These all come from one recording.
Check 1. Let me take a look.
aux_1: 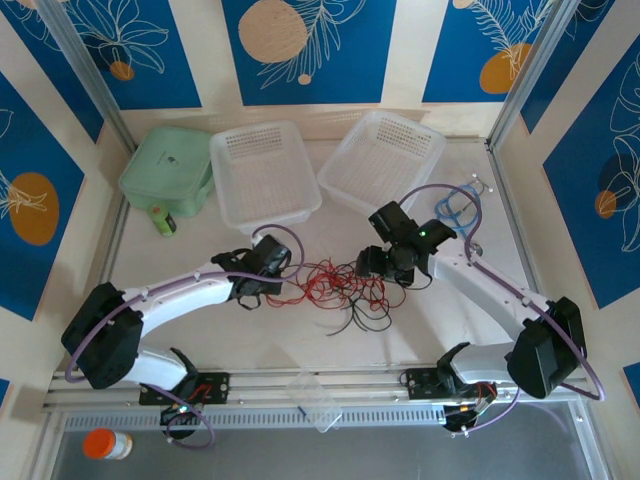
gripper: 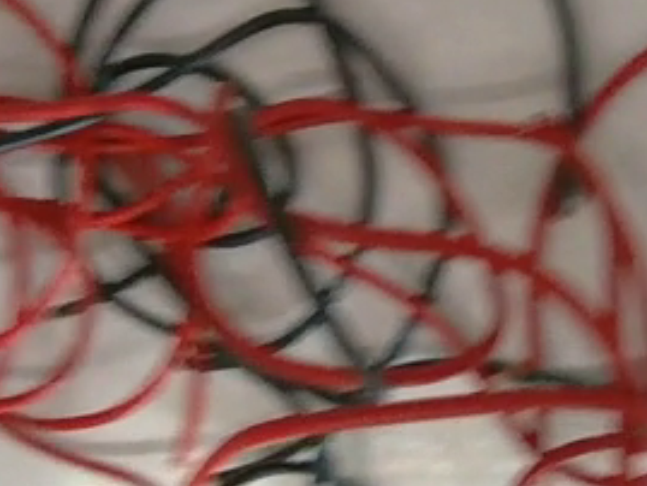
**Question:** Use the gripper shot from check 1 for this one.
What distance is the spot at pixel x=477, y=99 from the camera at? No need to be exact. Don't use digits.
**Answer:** nineteen centimetres

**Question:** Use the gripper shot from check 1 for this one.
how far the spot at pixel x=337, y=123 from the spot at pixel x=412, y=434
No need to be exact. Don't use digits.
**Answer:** seven centimetres

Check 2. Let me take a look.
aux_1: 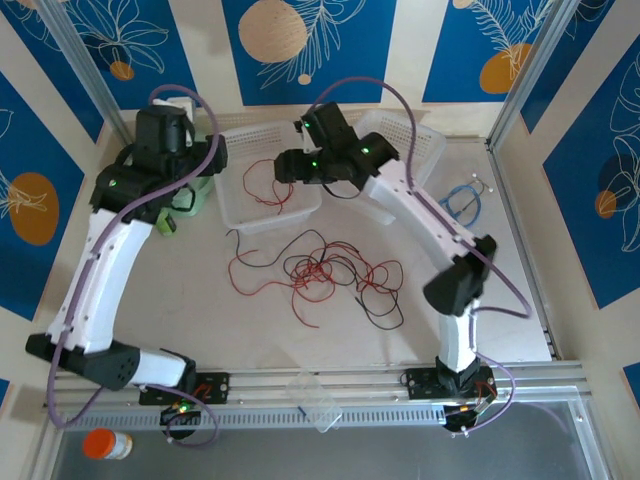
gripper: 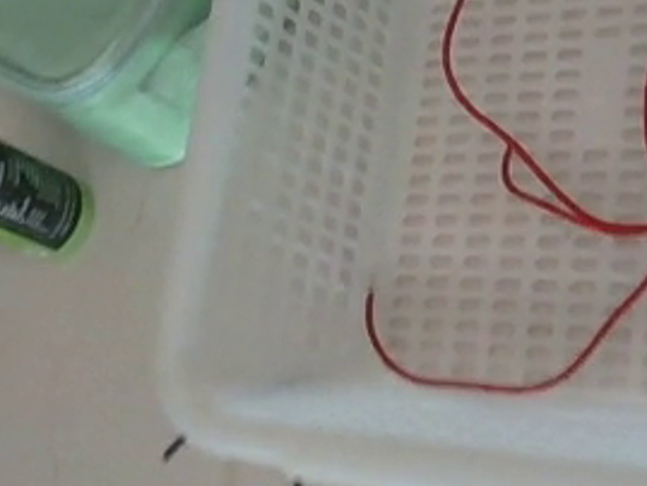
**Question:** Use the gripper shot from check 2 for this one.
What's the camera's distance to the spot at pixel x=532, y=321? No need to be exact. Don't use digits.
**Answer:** thirty-nine centimetres

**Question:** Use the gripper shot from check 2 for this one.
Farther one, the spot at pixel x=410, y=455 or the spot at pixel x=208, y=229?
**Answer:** the spot at pixel x=208, y=229

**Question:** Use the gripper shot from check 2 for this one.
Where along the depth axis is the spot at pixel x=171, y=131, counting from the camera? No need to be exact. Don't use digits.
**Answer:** forty-eight centimetres

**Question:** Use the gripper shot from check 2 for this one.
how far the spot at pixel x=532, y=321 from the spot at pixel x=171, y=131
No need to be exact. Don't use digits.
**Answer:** twenty-one centimetres

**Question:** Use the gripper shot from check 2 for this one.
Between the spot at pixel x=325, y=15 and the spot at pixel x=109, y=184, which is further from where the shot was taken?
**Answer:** the spot at pixel x=109, y=184

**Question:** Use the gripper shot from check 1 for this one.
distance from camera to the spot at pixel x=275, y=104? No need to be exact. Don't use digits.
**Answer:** twenty centimetres

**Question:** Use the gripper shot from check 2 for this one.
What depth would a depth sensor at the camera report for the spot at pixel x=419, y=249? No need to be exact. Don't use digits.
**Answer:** forty-two centimetres

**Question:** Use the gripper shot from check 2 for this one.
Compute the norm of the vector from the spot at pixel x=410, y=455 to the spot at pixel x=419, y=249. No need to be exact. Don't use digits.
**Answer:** fourteen centimetres

